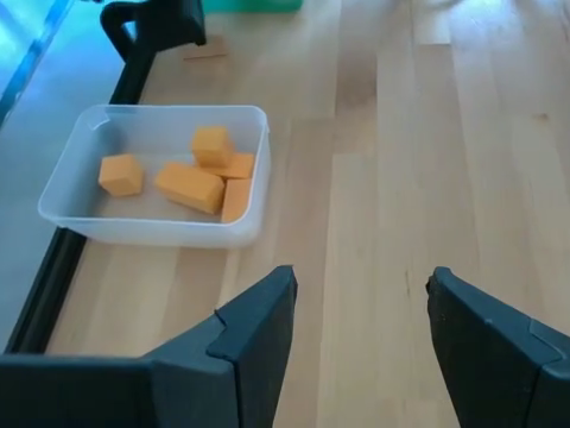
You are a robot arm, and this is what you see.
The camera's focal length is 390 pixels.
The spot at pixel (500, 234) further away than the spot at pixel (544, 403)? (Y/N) Y
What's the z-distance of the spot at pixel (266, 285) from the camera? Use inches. 3.6 inches
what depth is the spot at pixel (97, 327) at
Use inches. 14.4 inches
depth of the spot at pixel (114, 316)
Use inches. 14.5 inches
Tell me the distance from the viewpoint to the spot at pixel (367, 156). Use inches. 16.2 inches
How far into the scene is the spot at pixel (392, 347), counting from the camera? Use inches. 12.2 inches
